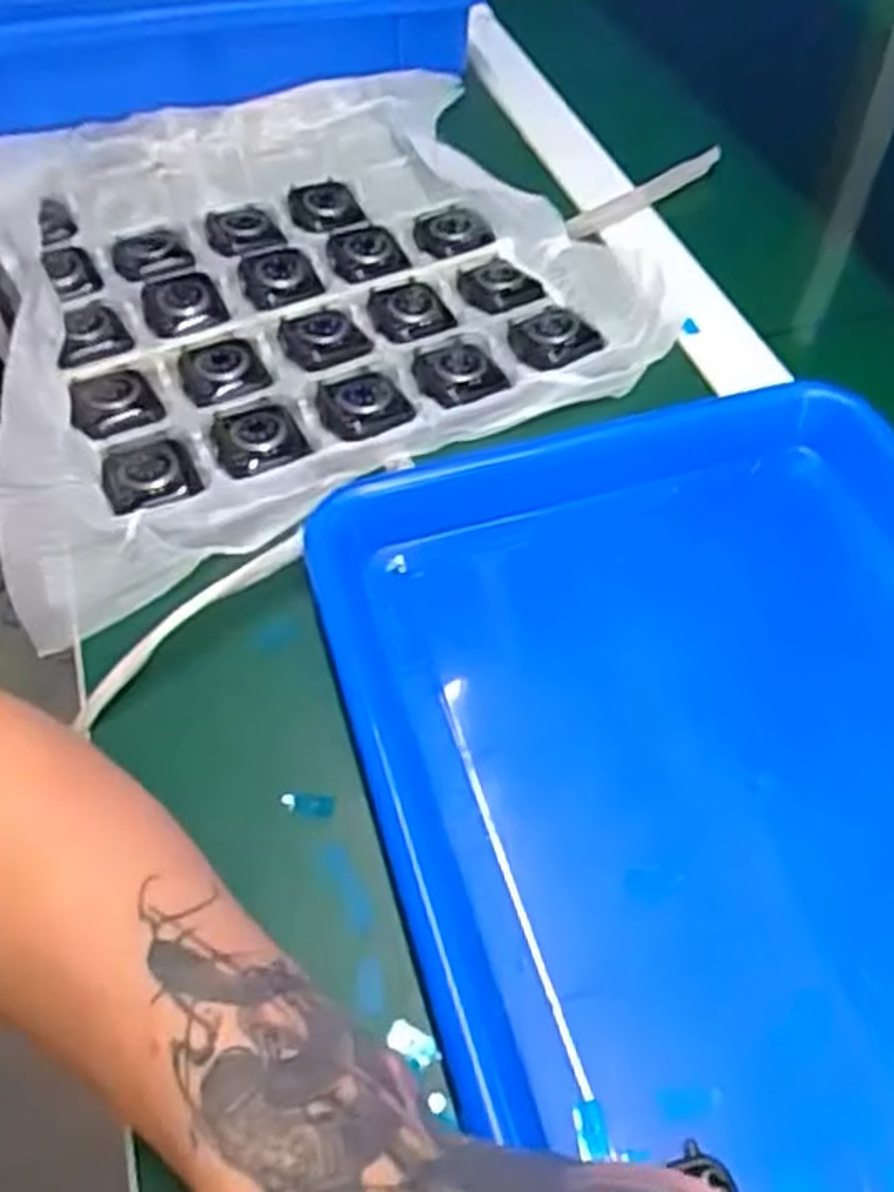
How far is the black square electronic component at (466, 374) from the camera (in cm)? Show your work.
Opposite edges: (418, 388), (492, 359)
Actual size ≈ 3.9 cm
Apparent size = √((492 - 418)² + (388 - 359)²) = 79 px
Focal length ≈ 980 px
Distance = focal length · actual size / apparent size = 980 · 3.9 / 79 = 48.4 cm
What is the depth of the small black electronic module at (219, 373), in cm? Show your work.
Opposite edges: (182, 385), (261, 360)
Actual size ≈ 4.0 cm
Apparent size = √((261 - 182)² + (385 - 360)²) = 83 px
Distance = focal length · actual size / apparent size = 980 · 4.0 / 83 = 47.2 cm
